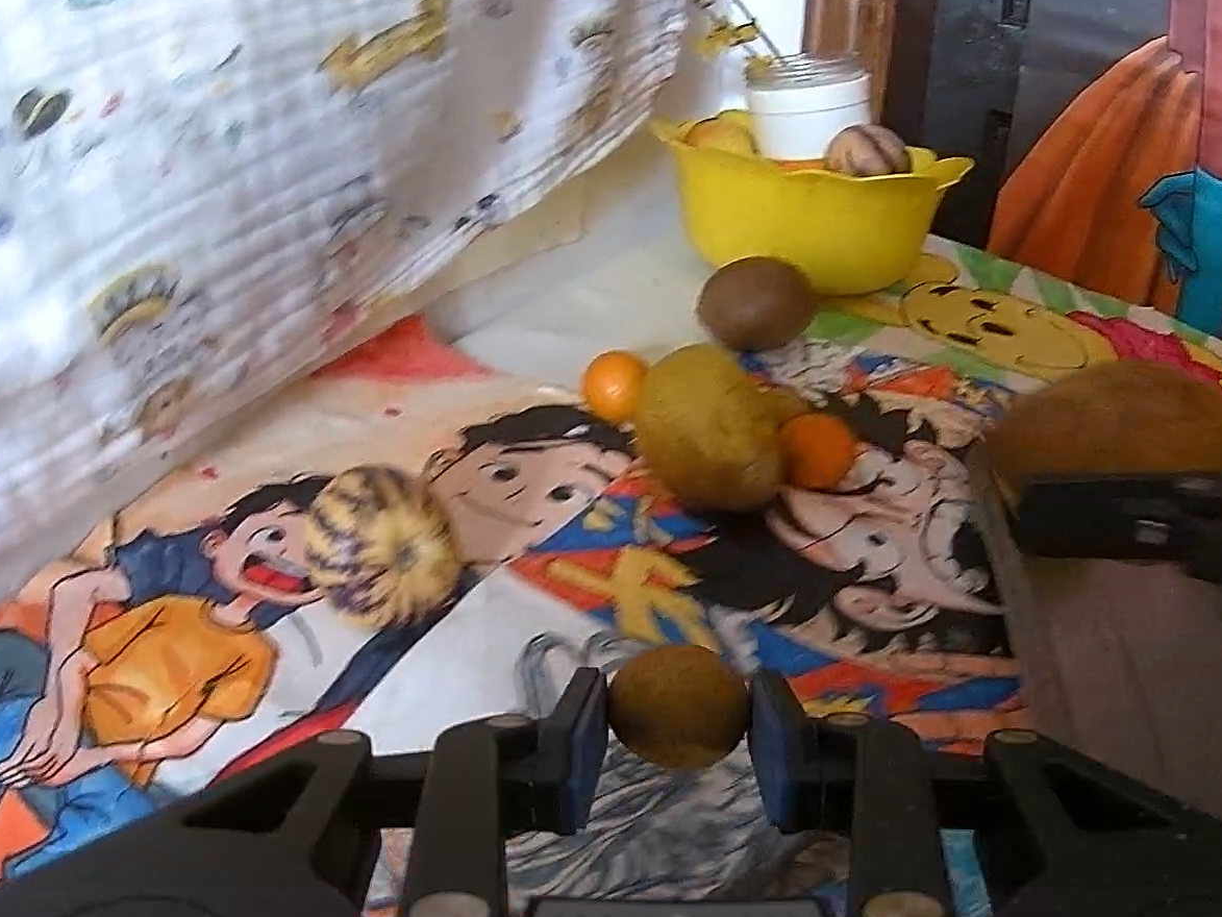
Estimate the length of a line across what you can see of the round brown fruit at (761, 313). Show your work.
True size ~ 5.4 cm
Edge pixels: (729, 265), (784, 346)
Apparent size = sqrt((784 - 729)**2 + (346 - 265)**2) = 98 px
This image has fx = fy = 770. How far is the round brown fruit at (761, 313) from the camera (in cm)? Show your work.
Depth = focal length * true size / apparent size = 770 * 5.4 / 98 = 42.4 cm
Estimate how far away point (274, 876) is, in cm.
5.8
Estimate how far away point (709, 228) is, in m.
0.480
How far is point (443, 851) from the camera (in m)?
0.067
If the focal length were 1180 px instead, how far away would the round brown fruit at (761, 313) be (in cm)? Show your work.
Depth = focal length * true size / apparent size = 1180 * 5.4 / 98 = 65.0 cm
